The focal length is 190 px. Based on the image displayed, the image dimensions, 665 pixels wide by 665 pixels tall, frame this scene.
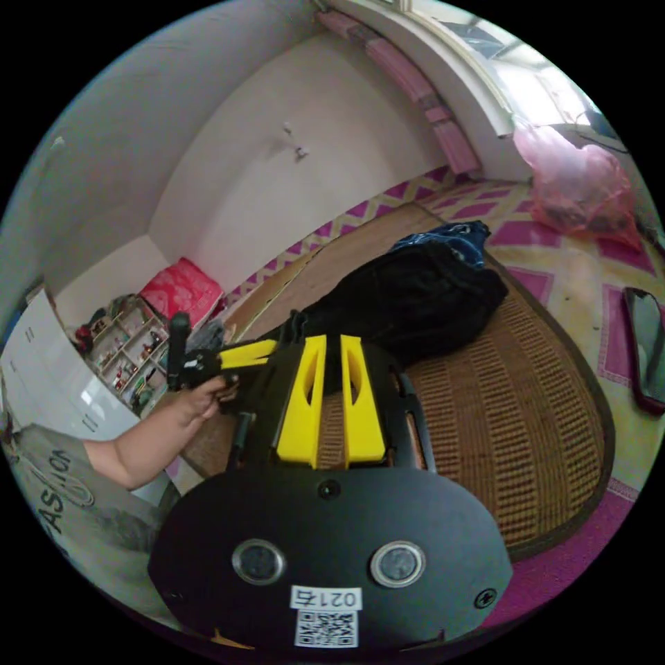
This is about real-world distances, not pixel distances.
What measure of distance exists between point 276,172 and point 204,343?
196.5 cm

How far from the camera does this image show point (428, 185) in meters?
1.40

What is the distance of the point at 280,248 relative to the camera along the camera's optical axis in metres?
2.25

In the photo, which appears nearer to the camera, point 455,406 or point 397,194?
point 455,406

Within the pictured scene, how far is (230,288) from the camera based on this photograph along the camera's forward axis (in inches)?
113.24

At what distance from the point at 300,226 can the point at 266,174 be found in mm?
756

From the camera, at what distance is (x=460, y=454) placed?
6.81 inches

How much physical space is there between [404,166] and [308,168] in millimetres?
958

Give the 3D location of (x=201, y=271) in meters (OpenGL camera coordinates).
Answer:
(-2.236, 1.123, -2.760)

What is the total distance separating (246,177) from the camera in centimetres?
170.0

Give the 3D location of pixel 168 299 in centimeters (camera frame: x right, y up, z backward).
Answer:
(-253.4, 58.4, -233.3)

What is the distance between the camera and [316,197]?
1.77 meters

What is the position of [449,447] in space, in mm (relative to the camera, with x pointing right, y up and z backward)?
(136, -130, -187)

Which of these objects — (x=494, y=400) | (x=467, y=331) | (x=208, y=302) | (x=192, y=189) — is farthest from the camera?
(x=208, y=302)

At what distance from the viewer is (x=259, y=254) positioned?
238.2cm

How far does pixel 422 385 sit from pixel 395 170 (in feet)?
6.78

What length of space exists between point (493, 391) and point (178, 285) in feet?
11.87

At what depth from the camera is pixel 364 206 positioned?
67.57 inches

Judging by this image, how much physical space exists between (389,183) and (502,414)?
6.887 ft

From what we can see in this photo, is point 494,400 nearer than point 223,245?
Yes

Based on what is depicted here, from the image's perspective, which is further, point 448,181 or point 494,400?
point 448,181

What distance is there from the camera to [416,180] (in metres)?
1.41

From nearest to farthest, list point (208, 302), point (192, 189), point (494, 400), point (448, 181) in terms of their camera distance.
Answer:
point (494, 400) < point (448, 181) < point (192, 189) < point (208, 302)
